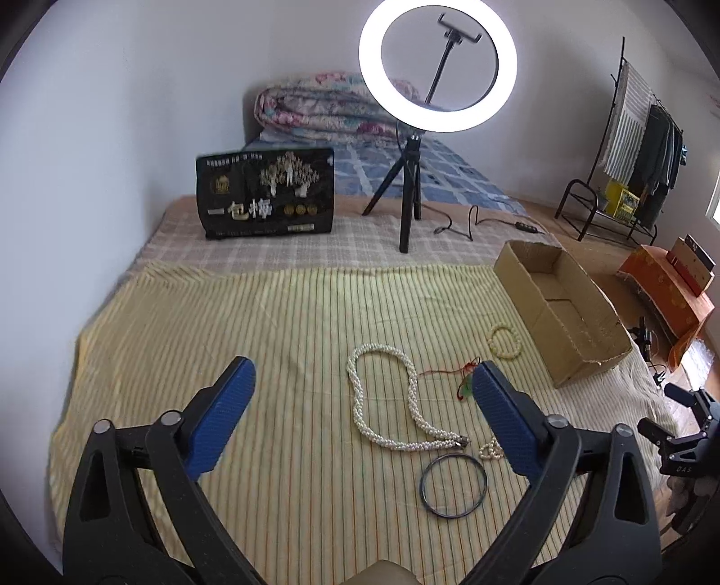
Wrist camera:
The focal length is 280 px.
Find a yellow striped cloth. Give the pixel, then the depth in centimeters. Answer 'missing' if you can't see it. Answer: (181,325), 28.7 centimeters
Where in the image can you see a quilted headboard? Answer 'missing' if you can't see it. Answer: missing
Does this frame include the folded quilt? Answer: Yes.
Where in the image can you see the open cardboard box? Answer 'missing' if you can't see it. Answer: (558,305)
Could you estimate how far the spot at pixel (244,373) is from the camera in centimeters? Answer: Approximately 9.5 centimeters.
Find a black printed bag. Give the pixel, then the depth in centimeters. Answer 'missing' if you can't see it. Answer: (266,198), 42.2 centimeters
